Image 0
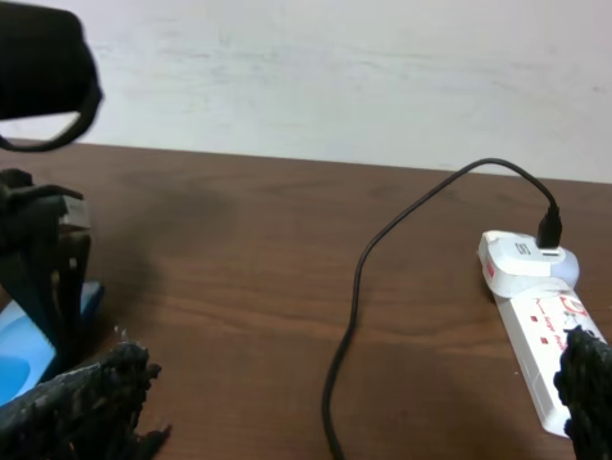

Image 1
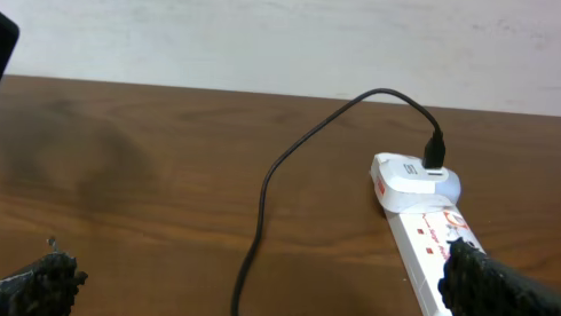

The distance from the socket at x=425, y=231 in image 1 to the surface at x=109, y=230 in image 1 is 11.0 inches.
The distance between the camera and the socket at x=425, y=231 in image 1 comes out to 12.9 inches.
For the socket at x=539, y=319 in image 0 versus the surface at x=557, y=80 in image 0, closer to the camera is the socket at x=539, y=319 in image 0.
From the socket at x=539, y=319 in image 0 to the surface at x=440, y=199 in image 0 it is 9.4 inches.
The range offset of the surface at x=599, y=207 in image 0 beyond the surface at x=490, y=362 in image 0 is 7.9 inches.
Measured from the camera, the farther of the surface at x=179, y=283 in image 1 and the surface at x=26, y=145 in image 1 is the surface at x=26, y=145 in image 1.
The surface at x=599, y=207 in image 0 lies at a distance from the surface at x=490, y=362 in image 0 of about 13.3 inches.
